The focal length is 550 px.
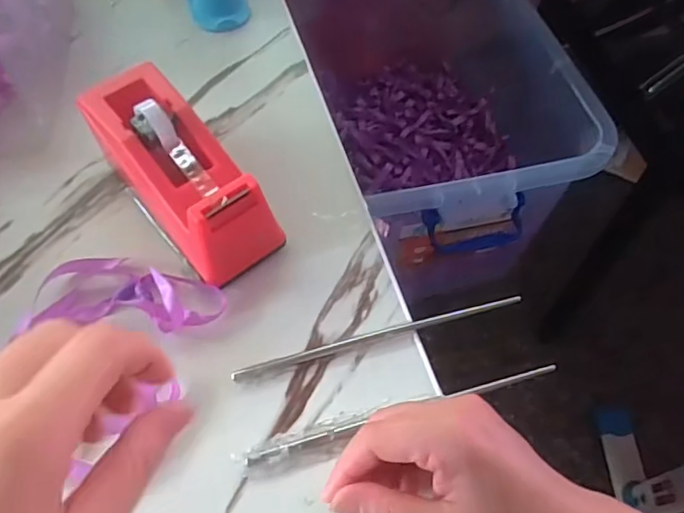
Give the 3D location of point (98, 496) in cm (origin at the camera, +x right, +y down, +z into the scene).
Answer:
(-7.4, 7.3, 16.8)

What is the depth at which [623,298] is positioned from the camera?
1.100 m

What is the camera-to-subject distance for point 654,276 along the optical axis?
41.31 inches

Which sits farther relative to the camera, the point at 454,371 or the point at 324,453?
the point at 454,371

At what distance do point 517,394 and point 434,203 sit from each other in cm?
61.7

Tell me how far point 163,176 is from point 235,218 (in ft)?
0.185

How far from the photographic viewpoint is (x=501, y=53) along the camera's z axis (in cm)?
86.8

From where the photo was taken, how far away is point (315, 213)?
1.302 ft

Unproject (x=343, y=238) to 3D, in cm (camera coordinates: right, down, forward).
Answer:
(0.1, -1.2, 38.4)

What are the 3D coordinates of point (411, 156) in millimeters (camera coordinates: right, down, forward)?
(91, -131, 727)

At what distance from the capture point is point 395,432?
0.836 feet

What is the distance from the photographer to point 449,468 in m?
0.247

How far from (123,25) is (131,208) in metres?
0.213

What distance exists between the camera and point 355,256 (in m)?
0.375

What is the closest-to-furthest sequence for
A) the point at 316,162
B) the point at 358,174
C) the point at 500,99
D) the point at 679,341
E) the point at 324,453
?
the point at 324,453, the point at 316,162, the point at 358,174, the point at 500,99, the point at 679,341

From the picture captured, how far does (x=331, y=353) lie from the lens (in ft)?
1.107

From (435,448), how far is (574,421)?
886 mm

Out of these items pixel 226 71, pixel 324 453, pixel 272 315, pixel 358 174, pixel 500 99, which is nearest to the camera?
pixel 324 453

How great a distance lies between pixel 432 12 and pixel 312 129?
0.555 meters

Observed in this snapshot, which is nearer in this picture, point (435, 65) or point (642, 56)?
point (642, 56)

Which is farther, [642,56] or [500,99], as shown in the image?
[500,99]

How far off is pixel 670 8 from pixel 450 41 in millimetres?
306

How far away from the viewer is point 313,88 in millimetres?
459
